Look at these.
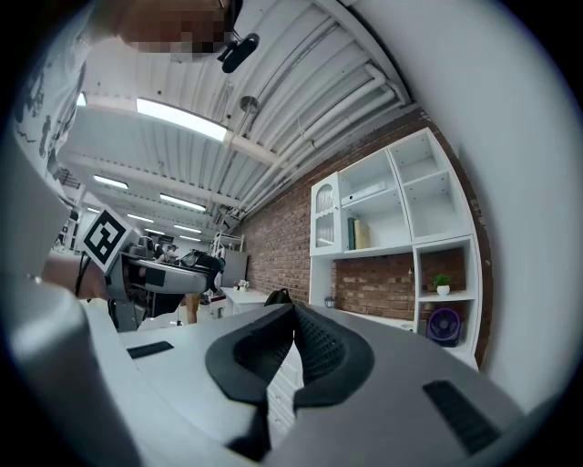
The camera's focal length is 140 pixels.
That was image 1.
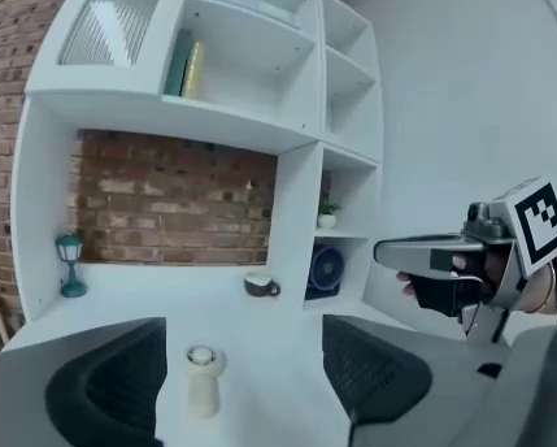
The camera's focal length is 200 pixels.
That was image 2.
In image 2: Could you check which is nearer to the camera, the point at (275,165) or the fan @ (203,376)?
fan @ (203,376)
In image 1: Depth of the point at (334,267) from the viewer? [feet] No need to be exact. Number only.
4
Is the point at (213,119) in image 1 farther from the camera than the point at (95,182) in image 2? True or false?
True
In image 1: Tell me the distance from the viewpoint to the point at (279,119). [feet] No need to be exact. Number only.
5
